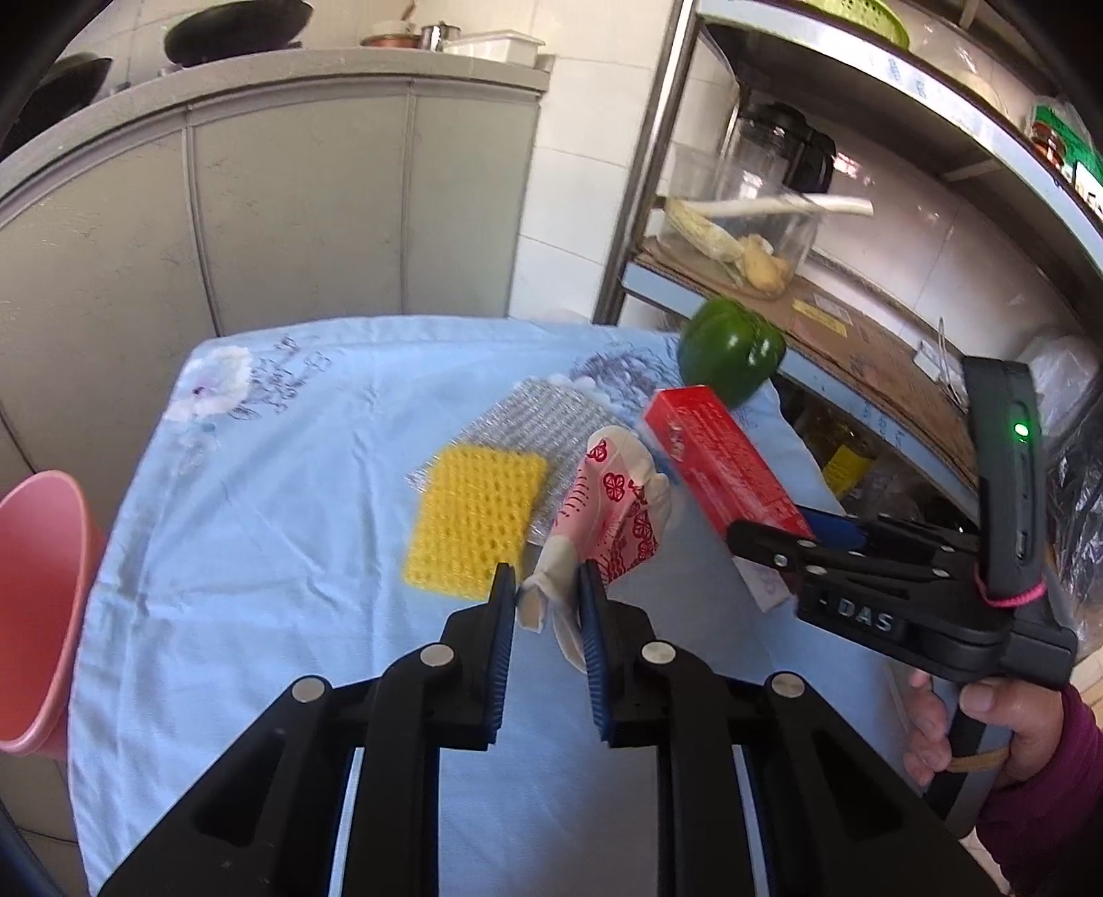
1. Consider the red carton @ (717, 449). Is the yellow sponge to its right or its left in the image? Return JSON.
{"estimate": "left"}
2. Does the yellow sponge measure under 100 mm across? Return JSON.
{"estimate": true}
